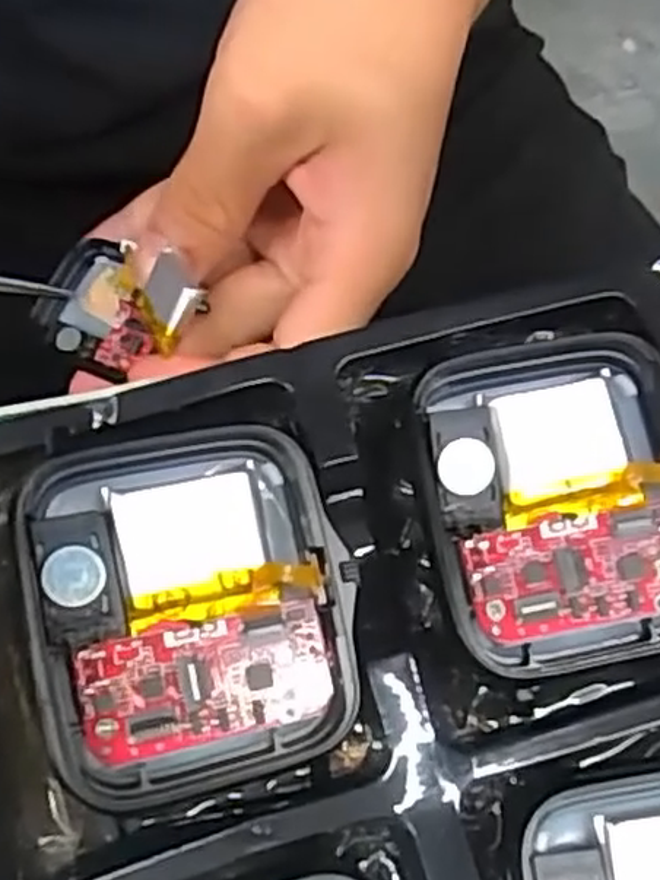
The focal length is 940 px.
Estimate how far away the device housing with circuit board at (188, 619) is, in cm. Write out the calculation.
Endpoints: (154, 439), (222, 788)
True size ~ 4.3 cm
Apparent size = sqrt((222 - 154)**2 + (788 - 439)**2) = 356 px
Distance from the camera = focal length * true size / apparent size = 940 * 4.3 / 356 = 11.4 cm
